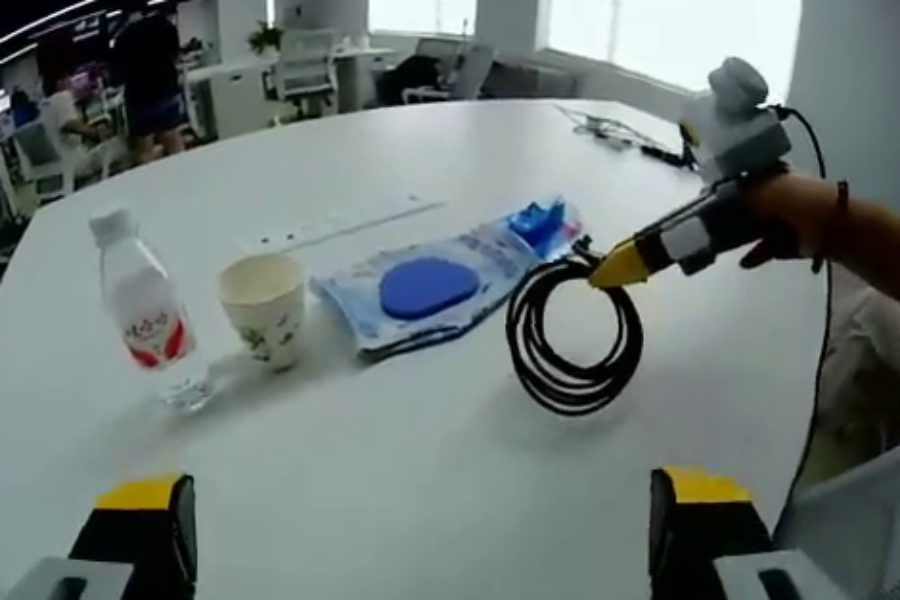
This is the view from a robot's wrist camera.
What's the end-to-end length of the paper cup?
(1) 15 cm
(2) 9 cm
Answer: 2
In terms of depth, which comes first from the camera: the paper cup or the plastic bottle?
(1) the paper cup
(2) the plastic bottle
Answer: 2
